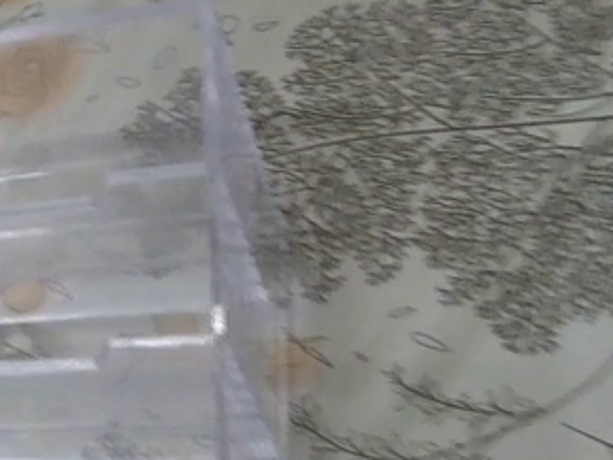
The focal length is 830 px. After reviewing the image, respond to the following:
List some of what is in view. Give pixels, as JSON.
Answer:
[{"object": "clear organizer", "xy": [30, 303]}]

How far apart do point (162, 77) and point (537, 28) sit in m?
0.099

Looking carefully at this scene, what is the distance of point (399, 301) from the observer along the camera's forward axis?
20.5 cm

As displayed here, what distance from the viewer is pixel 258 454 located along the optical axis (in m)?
0.178

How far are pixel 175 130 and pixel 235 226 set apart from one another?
0.072m

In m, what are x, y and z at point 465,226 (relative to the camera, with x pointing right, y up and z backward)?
(0.038, 0.000, -0.210)

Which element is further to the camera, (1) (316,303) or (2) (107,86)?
(2) (107,86)

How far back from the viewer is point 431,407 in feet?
0.640

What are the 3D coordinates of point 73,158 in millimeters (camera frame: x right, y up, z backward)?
(-66, 20, -233)

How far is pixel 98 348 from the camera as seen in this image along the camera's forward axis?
214mm

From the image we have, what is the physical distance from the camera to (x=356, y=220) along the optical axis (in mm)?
215

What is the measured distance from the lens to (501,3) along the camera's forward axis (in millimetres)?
229

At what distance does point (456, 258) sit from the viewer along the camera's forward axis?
20.7 cm

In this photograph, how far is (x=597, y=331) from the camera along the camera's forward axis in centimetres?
19.6

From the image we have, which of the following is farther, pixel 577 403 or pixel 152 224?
pixel 152 224

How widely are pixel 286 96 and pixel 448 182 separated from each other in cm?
5.0

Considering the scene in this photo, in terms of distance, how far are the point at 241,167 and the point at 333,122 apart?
0.054 metres
